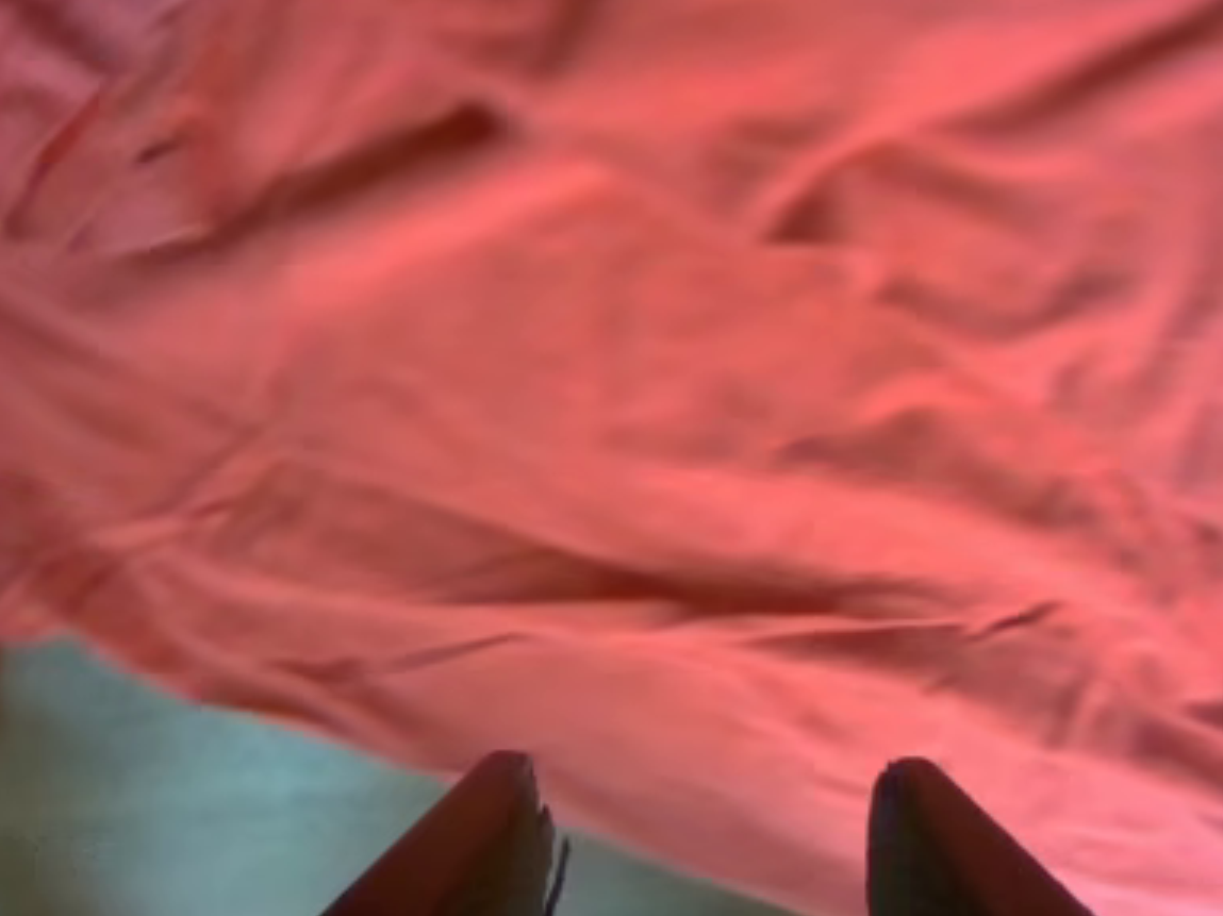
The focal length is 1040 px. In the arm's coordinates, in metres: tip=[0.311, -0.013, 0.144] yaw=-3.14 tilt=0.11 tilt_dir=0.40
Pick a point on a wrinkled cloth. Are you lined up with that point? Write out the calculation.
Wrinkled cloth: at (809, 336)
Spot straight below the gripper: (776, 277)
Offset right in the image ≈ 0.008 m
Offset up in the image ≈ -0.013 m
Image right, in the arm's axes = (cos(yaw), sin(yaw)) = (cos(-3.14), sin(-3.14)) = (-1.000, -0.002)
Image up, in the arm's axes = (-sin(yaw), cos(yaw)) = (0.002, -1.000)
Move = offset right · image right + offset up · image up = 0.008 · (-1.000, -0.002) + (-0.013) · (0.002, -1.000) = (-0.008, 0.013) m
Target = tip + move = (0.311, -0.013) + (-0.008, 0.013) = (0.303, 0.000) m
Length of the move = √((-0.008)² + 0.013²) = 0.015 m
Lined up (within 0.02 m)? 0.015 < 0.02, so yes
